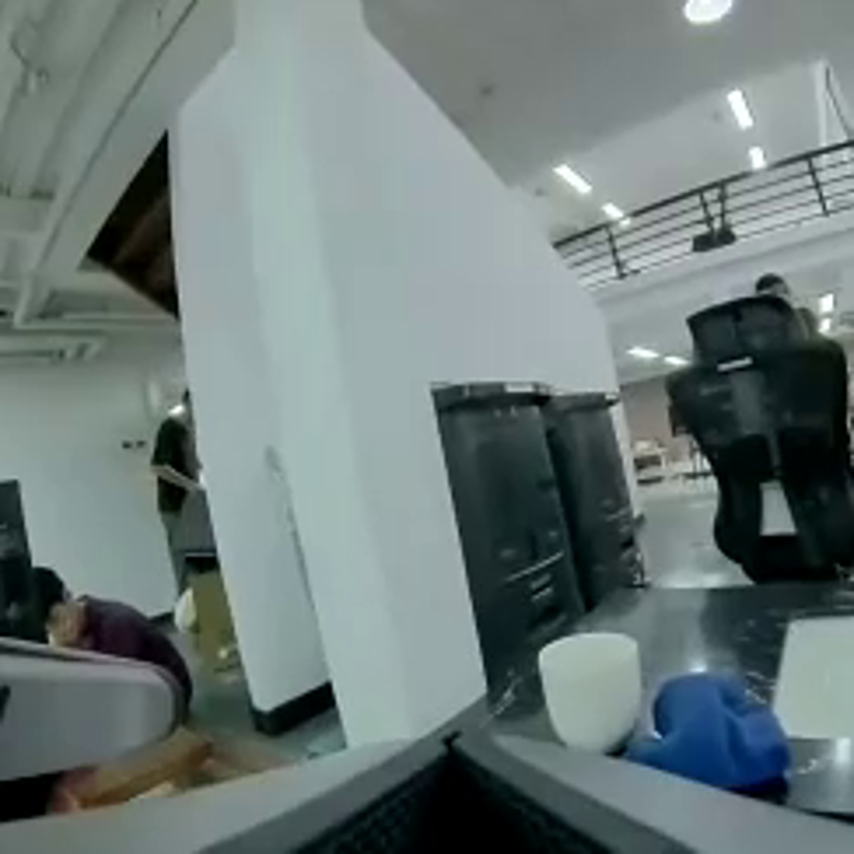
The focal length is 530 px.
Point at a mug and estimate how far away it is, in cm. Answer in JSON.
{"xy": [589, 687], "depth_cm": 38.5}
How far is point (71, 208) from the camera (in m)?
1.983
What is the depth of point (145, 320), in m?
3.581
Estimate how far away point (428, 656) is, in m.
0.966
